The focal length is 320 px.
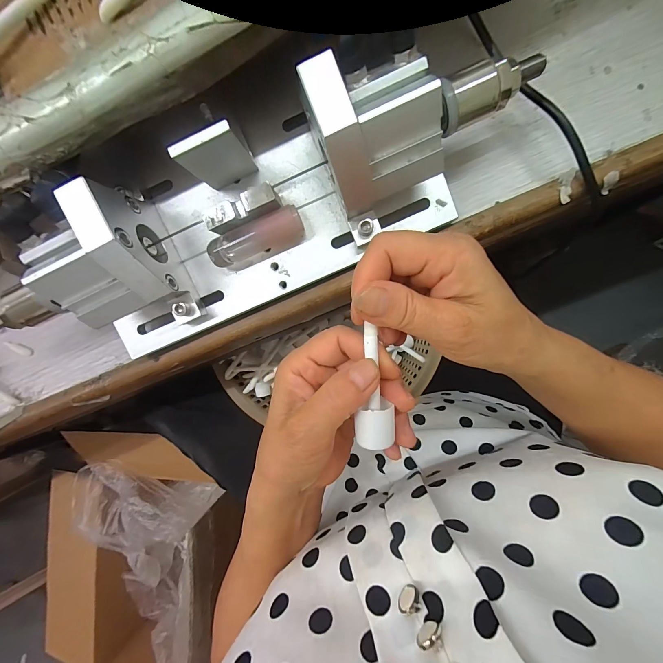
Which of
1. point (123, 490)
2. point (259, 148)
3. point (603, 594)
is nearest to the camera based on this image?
point (603, 594)

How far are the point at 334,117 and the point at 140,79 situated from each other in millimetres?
101

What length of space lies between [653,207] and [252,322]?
792 mm

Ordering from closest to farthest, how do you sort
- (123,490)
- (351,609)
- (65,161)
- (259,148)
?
(351,609) → (65,161) → (259,148) → (123,490)

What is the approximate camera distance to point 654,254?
2.818 feet

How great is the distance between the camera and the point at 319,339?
175 mm

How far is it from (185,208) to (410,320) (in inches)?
7.73

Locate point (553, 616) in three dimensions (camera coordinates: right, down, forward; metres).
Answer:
(0.076, 0.097, 0.109)

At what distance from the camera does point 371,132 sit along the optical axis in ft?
0.572

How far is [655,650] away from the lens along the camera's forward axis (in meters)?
0.102

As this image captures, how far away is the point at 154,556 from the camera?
758mm

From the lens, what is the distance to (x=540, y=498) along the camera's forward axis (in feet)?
0.489

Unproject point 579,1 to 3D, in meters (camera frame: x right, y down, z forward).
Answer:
(0.186, -0.247, 0.239)

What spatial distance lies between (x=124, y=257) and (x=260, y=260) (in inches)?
3.51

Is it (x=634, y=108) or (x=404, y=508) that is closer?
(x=404, y=508)

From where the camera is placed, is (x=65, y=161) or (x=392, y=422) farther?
(x=65, y=161)

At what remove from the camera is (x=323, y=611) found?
0.152 m

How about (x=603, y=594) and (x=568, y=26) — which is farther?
(x=568, y=26)

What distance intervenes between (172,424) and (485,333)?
403 millimetres

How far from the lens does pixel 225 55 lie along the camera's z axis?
169mm

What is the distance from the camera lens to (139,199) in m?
0.226

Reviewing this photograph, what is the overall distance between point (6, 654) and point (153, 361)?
6.719 ft

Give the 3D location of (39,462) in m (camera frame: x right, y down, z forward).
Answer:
(-1.080, 0.485, 1.184)
